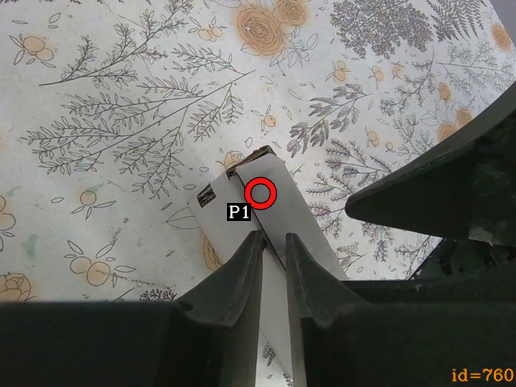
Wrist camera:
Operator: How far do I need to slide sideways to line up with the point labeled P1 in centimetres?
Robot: 0.7 cm to the left
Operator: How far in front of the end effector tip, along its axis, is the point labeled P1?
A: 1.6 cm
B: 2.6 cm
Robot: A
